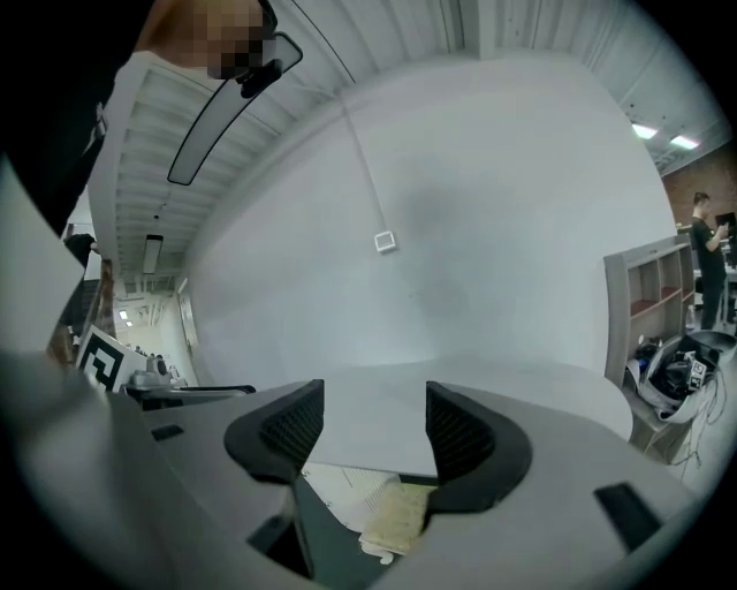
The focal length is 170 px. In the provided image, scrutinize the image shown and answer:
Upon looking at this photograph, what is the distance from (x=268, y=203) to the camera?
111.7 centimetres

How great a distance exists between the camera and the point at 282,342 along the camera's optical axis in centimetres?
118.3

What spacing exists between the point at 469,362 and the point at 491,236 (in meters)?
0.546

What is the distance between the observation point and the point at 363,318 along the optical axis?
88.8 centimetres

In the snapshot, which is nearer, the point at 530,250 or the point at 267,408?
the point at 267,408

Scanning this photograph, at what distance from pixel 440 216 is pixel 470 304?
1.335ft

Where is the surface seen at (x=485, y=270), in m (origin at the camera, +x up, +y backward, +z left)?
(0.093, -0.649, -0.484)

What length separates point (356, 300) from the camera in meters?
0.895

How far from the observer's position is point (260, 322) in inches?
50.52

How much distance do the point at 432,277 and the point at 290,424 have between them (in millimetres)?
751

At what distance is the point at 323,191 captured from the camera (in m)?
0.921

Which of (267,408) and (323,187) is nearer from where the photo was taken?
(267,408)

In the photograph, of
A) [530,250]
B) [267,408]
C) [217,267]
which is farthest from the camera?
[217,267]

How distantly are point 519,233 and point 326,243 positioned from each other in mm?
945

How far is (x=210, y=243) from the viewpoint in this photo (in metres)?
1.596

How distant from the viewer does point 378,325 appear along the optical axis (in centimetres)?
85.7

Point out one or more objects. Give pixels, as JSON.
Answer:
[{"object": "stool", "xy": [354, 493]}]

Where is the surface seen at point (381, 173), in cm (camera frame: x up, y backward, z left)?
(60.0, -77.6, -6.0)
